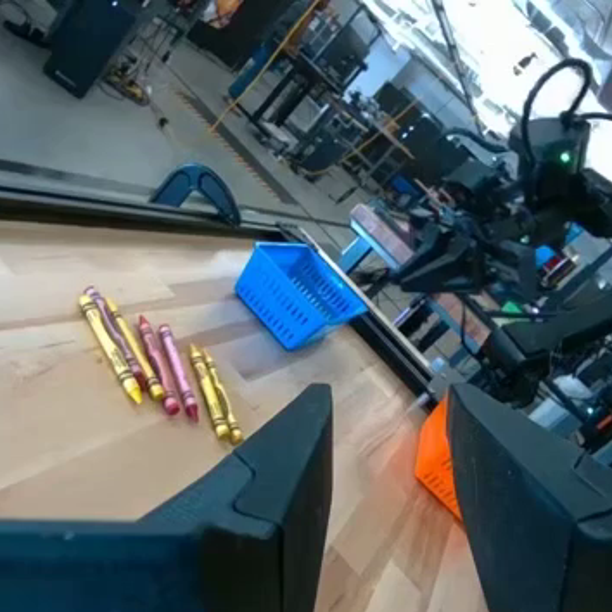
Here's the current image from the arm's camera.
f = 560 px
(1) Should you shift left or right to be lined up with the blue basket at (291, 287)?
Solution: For the blue basket at (291, 287), it's left.
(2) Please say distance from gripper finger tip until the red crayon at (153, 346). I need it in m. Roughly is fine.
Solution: The gap is 0.32 metres.
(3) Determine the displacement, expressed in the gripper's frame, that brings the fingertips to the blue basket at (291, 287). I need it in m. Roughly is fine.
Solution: Move the gripper 0.07 metres left, 0.11 metres down and 0.43 metres forward.
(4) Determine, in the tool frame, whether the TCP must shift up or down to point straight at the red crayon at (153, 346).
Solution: For pointing at the red crayon at (153, 346), the required vertical shift in the gripper's own frame is down.
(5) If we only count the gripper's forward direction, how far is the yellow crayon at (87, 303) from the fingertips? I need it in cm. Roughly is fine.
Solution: About 26 centimetres, forward only.
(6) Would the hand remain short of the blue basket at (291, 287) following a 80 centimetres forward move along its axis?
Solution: no
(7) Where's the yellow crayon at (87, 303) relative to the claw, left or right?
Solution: Should be left.
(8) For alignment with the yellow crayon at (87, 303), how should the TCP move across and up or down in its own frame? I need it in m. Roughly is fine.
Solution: It's 0.19 metres left and 0.07 metres down.
